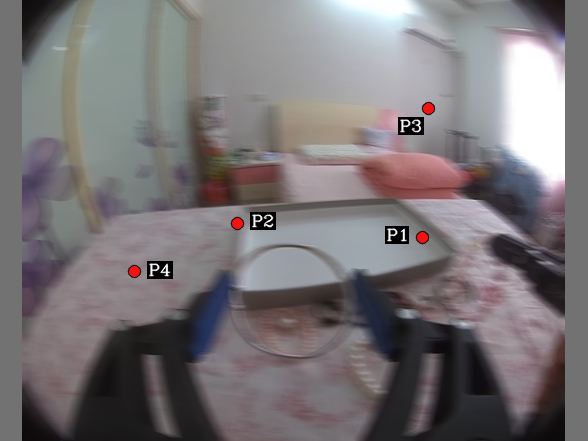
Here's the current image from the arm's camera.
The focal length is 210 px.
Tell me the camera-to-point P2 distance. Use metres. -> 0.400
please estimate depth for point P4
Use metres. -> 0.267
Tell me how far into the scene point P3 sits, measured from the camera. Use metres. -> 2.019
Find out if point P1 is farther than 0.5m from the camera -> no
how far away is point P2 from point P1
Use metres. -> 0.355
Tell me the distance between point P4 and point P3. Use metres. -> 3.135
